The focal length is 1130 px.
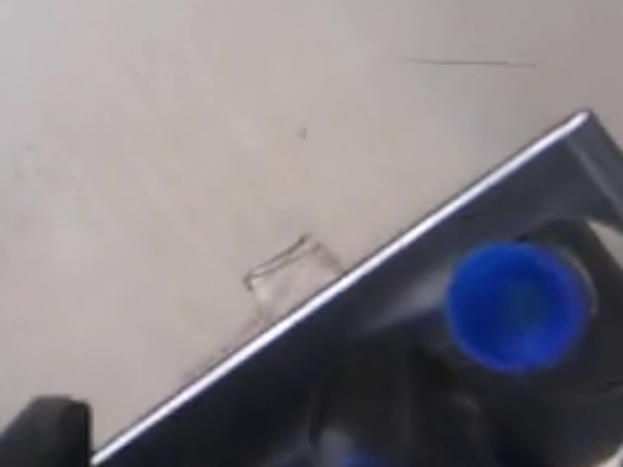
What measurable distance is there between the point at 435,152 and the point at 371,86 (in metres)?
0.019

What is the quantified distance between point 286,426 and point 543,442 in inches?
1.19

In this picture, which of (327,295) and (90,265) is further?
(90,265)

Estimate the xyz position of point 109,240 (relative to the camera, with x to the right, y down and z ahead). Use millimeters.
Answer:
(-41, 1, 229)

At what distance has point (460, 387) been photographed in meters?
0.136

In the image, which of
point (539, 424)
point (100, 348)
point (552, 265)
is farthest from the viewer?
point (100, 348)

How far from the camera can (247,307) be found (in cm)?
22.6

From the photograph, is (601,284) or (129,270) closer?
(601,284)

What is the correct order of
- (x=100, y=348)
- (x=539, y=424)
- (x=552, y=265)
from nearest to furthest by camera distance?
(x=552, y=265)
(x=539, y=424)
(x=100, y=348)

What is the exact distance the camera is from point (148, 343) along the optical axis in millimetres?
227

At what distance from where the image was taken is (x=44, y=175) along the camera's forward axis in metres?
0.231

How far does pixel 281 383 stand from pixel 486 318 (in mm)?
40

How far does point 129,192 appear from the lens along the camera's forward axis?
23.0 cm

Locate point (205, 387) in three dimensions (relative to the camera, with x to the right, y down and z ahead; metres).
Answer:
(-0.013, 0.019, 0.139)

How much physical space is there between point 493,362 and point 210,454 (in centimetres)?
4.7

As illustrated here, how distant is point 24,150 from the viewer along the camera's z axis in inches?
9.12

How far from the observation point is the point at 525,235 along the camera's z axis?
0.138 meters

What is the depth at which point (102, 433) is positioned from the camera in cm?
22.6

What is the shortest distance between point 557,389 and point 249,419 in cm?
3.7

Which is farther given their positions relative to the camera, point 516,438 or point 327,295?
point 327,295

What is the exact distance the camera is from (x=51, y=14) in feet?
0.768

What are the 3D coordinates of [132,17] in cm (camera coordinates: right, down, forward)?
(-3.7, -4.5, 23.3)
